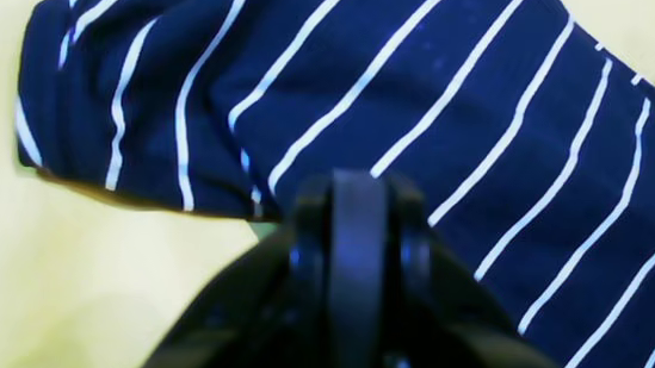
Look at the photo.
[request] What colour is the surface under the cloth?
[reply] Pale yellow or cream
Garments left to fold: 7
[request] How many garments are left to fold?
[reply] 7 garments
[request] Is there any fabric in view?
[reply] Yes, there is fabric in view.
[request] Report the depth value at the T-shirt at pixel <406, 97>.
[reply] 29.3 cm
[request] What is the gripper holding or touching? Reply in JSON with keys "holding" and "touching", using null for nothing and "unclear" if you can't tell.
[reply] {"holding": "unclear", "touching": "unclear"}
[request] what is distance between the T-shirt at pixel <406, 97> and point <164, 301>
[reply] 14.1 cm
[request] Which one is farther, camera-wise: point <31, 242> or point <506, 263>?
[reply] point <506, 263>
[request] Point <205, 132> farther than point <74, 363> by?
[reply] 5.7 cm
